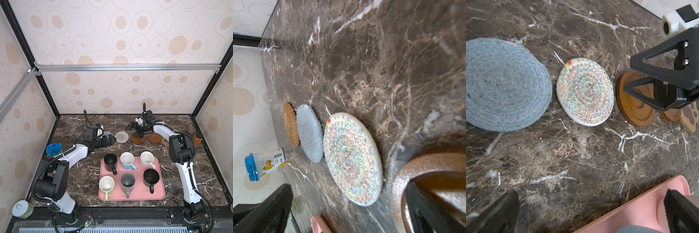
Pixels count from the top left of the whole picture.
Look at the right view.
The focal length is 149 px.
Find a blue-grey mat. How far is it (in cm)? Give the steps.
Location: (495, 85)
Edges: (485, 129), (508, 41)
Size in pixels = √((508 - 485)² + (129 - 41)²) = 91 px
Actual size ≈ 10.2 cm
Depth = focal length · actual size / size in pixels = 149 · 10.2 / 91 = 16.7 cm
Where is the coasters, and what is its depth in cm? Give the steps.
Location: (585, 92)
Edges: (568, 61), (602, 122)
Size in pixels = √((602 - 568)² + (122 - 61)²) = 70 px
Actual size ≈ 10.4 cm
Depth = focal length · actual size / size in pixels = 149 · 10.4 / 70 = 22.1 cm
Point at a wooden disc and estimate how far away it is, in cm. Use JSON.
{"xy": [637, 110], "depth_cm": 29.4}
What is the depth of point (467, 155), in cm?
14.6
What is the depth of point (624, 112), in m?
0.275
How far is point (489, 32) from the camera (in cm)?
17.9
